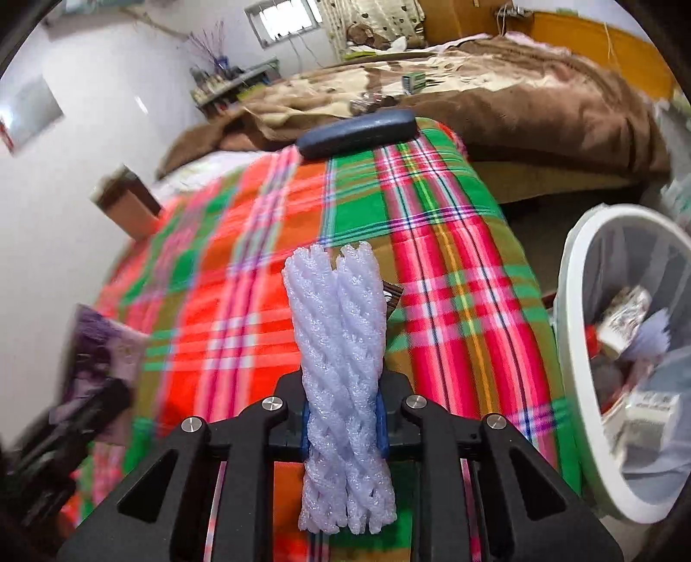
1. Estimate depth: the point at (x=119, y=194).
299 millimeters
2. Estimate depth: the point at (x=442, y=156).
213 millimeters
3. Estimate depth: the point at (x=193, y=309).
193 millimeters
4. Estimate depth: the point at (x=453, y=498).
39 millimeters
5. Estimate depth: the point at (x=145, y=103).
1122 millimeters
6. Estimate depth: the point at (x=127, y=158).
1059 millimeters
